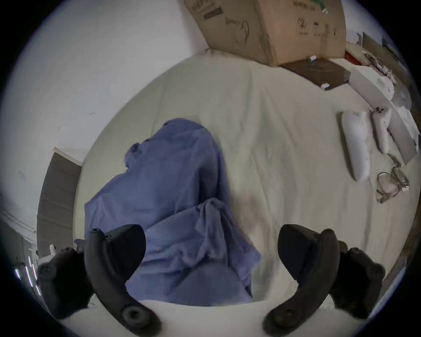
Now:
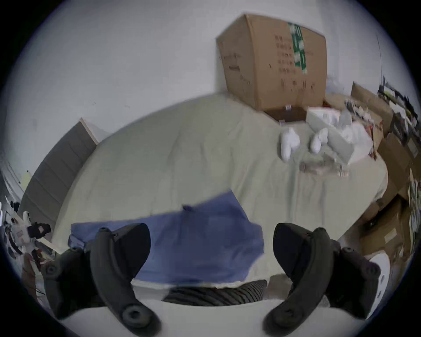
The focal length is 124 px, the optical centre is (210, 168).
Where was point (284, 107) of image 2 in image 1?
[309, 59]
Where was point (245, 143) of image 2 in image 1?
[286, 144]
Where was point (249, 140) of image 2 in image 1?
[290, 134]
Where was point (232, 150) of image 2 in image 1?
[264, 172]
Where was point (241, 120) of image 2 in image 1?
[254, 87]
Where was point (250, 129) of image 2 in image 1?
[280, 105]
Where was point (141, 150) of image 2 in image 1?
[112, 179]
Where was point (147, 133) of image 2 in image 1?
[116, 145]
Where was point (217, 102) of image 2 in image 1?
[200, 65]
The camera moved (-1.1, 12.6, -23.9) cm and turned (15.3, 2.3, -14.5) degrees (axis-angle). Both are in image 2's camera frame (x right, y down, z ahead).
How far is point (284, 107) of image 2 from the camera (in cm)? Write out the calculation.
In image 1: (309, 59)
Lens distortion: too large to triangulate
Depth ≈ 54.7 cm
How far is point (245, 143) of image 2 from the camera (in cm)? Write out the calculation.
In image 1: (286, 144)
Lens distortion: too large to triangulate
Depth ≈ 41.1 cm
